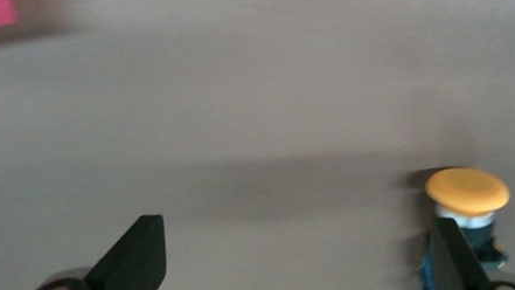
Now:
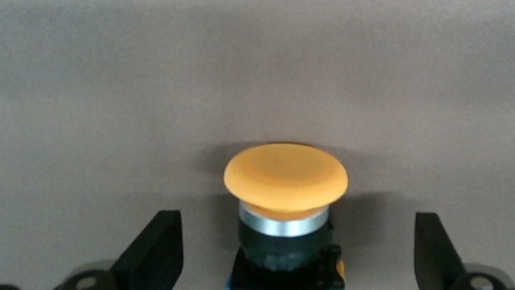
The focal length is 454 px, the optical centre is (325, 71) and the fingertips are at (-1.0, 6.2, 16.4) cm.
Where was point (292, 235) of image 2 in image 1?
[474, 227]
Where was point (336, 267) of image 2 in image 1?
[496, 247]
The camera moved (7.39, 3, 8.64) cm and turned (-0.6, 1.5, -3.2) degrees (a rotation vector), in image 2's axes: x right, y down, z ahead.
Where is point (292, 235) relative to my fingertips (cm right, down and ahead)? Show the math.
Same point in image 1: (474, 227)
Lens distortion: small
Without the rotation = (474, 227) rotated by (0.6, -1.5, 3.2) degrees = (452, 228)
Disparity in x = 452 − 292 = 160 px
Pixels from centre = 452 − 325 = 127 px
Depth = (focal length × move right − pixels from centre × move ahead) / disparity = (454 × 7.39 − 127 × 8.64) / 160 = (3355.06 − 1097.28) / 160 = 2257.78 / 160 = 14.1 cm
Right of the camera = (x − centre x) × depth / focal length = (292 − 325) × 14.1 / 454 = -1.0 cm
Down from the camera = (y − centre y) × depth / focal length = (235 − 71) × 14.1 / 454 = 5.1 cm
From the fingertips = (right, down, depth) − fingertips = (-1.0, 5.1, 14.1) − (-1.0, 6.2, 16.4) = (0.0, -1.1, -2.3) cm
Would closing now pinch that exact spot? maybe
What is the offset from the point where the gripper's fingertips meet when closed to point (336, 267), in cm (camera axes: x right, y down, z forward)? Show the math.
Same point in image 1: (496, 247)
Lens distortion: small
Without the rotation = (496, 247) rotated by (0.6, -1.5, 3.2) degrees = (472, 249)
Disparity in x = 472 − 336 = 136 px
Pixels from centre = 472 − 325 = 147 px
Depth = (focal length × move right − pixels from centre × move ahead) / disparity = (454 × 7.39 − 147 × 8.64) / 136 = (3355.06 − 1270.08) / 136 = 2084.98 / 136 = 15.3 cm
Right of the camera = (x − centre x) × depth / focal length = (336 − 325) × 15.3 / 454 = 0.4 cm
Down from the camera = (y − centre y) × depth / focal length = (267 − 71) × 15.3 / 454 = 6.6 cm
From the fingertips = (right, down, depth) − fingertips = (0.4, 6.6, 15.3) − (-1.0, 6.2, 16.4) = (1.4, 0.4, -1.1) cm
Would closing now pinch that exact spot? yes
